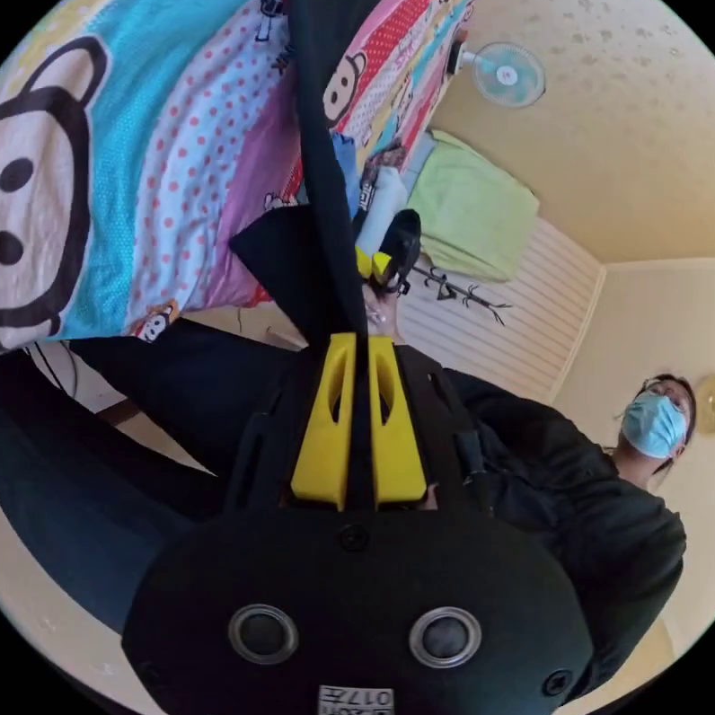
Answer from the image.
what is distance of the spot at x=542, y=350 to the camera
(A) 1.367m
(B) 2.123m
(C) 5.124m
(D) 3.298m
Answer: B
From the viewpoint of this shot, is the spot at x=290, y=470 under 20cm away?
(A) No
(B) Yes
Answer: B
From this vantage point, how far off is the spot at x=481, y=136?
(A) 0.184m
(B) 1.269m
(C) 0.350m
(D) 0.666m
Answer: B
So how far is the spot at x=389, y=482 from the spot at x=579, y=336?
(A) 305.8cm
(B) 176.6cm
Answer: A
